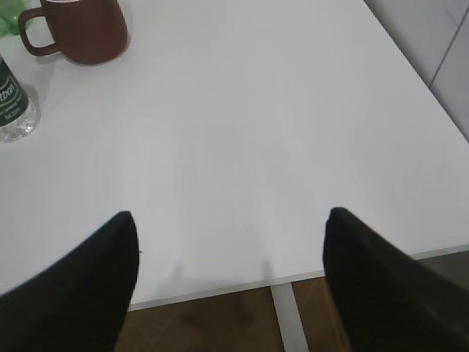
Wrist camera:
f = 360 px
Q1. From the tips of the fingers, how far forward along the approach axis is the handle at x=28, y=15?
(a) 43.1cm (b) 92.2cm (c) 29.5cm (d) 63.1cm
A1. c

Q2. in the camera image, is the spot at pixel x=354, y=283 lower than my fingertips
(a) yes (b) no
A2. a

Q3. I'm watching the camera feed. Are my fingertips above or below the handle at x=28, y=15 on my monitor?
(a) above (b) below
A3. b

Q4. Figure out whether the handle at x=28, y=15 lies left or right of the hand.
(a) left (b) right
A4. a

